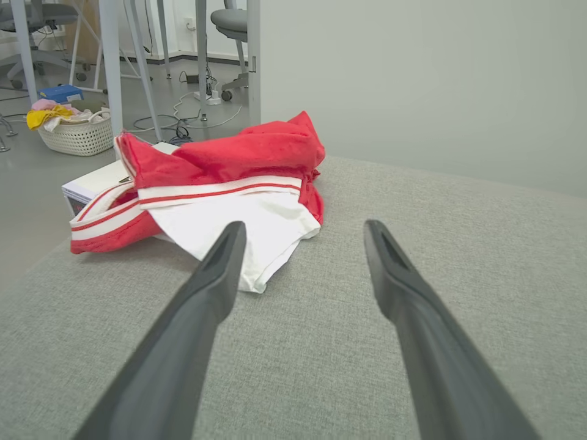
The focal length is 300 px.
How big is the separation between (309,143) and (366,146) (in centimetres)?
46.2

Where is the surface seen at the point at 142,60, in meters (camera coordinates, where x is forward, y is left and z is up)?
(1.174, 0.616, 0.650)

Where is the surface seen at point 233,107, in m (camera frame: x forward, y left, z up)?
(1.862, 0.380, 0.717)

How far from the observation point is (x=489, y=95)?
0.569 metres

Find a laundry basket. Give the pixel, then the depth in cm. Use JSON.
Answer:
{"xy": [75, 132], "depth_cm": 110.4}

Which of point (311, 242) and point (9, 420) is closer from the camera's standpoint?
point (9, 420)

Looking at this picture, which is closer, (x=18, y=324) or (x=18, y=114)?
(x=18, y=324)

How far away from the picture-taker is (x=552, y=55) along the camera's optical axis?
50.4cm

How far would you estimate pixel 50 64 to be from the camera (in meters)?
2.114

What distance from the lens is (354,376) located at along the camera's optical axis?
201 millimetres

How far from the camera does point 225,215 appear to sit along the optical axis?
0.262 m

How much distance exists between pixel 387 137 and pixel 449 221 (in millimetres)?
395

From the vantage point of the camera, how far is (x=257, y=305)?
0.238 metres

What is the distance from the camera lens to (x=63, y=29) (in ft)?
6.889

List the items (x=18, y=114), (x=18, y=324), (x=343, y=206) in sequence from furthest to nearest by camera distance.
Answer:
(x=18, y=114) → (x=343, y=206) → (x=18, y=324)

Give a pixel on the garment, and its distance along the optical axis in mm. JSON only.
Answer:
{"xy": [219, 183], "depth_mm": 287}

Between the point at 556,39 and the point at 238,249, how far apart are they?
0.697 m

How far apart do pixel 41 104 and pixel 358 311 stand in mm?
1536

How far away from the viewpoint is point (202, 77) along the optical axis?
149.3 cm
